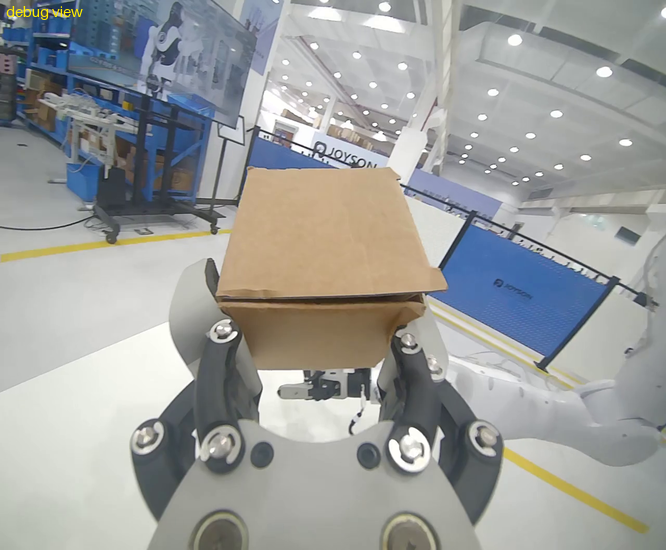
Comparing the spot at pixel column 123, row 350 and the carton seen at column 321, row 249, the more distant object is the spot at pixel column 123, row 350.
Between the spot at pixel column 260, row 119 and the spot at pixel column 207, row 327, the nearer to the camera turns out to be the spot at pixel column 207, row 327.
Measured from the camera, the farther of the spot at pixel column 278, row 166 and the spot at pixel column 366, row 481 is the spot at pixel column 278, row 166.
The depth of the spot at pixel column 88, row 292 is 129.2 cm.
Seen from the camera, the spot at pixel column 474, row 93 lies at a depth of 437.5 cm.
